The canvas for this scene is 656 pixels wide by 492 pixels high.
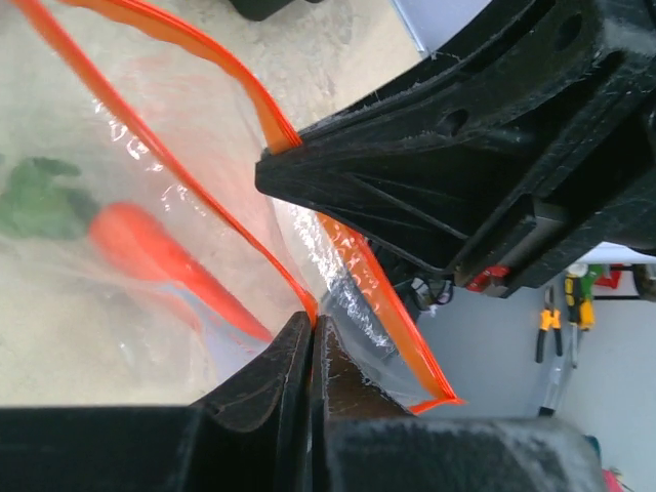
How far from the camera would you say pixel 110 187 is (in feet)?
1.135

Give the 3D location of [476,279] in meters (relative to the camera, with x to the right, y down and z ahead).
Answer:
(0.051, 0.011, 0.152)

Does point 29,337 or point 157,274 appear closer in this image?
point 29,337

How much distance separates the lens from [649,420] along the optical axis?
2058mm

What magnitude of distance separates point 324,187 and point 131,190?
9.95 inches

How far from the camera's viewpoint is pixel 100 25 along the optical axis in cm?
34.7

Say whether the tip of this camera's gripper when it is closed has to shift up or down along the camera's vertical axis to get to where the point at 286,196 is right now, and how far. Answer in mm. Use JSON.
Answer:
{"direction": "up", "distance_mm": 44}

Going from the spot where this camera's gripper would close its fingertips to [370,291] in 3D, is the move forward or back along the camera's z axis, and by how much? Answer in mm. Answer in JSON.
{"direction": "forward", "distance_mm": 39}

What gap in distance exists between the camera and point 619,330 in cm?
235.3

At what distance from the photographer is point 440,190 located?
148 mm

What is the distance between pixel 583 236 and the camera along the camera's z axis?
119 mm

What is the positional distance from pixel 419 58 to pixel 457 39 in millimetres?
523

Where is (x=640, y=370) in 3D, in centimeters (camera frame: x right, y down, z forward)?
(158.7, 63.2, 218.9)

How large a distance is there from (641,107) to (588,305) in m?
0.900

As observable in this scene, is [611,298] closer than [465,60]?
No

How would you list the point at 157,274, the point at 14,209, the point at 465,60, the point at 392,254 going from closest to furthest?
the point at 465,60, the point at 14,209, the point at 157,274, the point at 392,254

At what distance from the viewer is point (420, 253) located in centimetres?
16.4

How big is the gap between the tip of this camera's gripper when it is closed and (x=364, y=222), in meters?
0.042

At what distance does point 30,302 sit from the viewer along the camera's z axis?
0.314 m

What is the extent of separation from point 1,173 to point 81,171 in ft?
0.160

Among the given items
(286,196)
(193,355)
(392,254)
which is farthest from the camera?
(392,254)

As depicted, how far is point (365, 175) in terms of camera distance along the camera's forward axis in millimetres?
150

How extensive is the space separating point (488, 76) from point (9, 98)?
334 mm

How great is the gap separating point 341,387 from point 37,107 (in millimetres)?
342

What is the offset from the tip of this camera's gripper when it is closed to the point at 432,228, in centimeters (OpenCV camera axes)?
(4.2, -3.2, 1.3)

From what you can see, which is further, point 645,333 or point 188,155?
point 645,333

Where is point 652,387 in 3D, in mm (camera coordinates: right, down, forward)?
(1599, 698, 2119)
